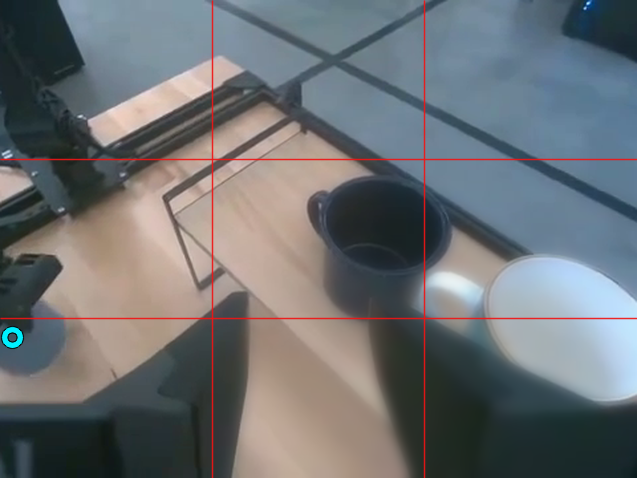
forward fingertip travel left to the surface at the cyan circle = 27.9 cm.
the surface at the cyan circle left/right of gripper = Left.
